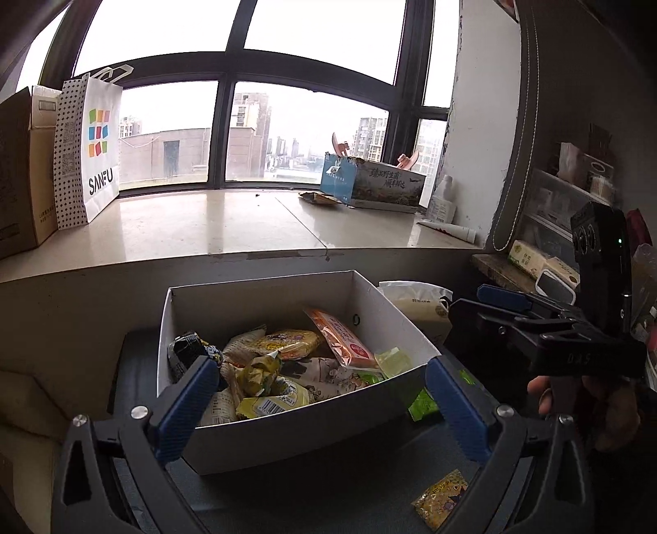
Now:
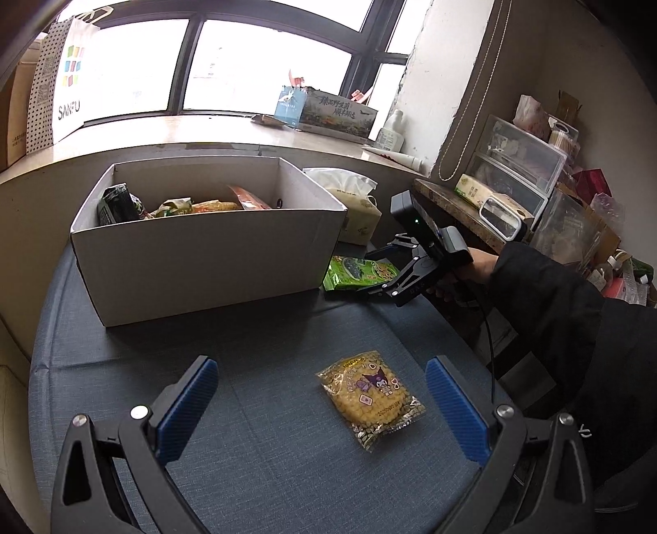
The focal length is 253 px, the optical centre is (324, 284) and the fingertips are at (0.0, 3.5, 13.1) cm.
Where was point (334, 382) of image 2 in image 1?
[425, 507]
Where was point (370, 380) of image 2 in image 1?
[454, 500]
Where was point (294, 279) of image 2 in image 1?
[384, 416]
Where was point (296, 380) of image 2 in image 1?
[393, 509]
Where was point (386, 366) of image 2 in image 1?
[466, 483]
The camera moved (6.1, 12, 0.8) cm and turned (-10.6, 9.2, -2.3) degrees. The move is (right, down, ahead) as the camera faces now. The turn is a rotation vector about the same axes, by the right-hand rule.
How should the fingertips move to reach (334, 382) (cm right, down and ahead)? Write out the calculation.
Same point in image 1: (425, 507)
Lens distortion: too large to triangulate
Depth ~ 22.9 cm
Right of the camera ~ 1.0 cm
Down from the camera ~ 9.3 cm
From the fingertips = (right, down, depth) - fingertips = (1.0, 9.3, 22.9) - (0.0, 3.5, 13.1) = (1.0, 5.8, 9.8) cm
Would closing now pinch that exact spot? no
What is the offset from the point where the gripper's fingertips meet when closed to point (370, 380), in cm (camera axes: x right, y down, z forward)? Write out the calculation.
Same point in image 1: (454, 500)
Lens distortion: too large to triangulate
Depth ~ 23.6 cm
Right of the camera ~ 4.6 cm
Down from the camera ~ 9.5 cm
From the fingertips = (right, down, depth) - fingertips = (4.6, 9.5, 23.6) - (0.0, 3.5, 13.1) = (4.6, 6.0, 10.5) cm
Would closing now pinch that exact spot? no
